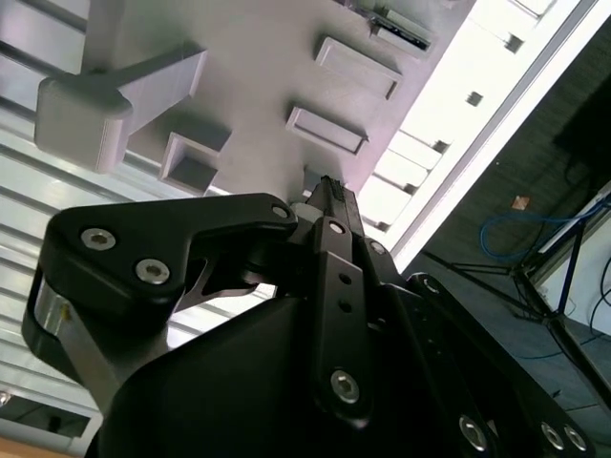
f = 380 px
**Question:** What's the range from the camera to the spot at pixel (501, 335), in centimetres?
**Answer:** roughly 152.9 centimetres

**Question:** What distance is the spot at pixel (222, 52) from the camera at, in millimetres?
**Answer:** roughly 248 millimetres

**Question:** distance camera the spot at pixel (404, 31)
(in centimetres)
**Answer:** roughly 21.5 centimetres

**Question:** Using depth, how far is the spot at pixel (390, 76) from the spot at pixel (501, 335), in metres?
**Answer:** roughly 1.584 metres

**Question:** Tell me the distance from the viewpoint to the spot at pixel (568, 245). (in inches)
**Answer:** roughly 45.1 inches

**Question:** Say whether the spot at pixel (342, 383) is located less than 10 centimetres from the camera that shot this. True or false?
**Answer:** true

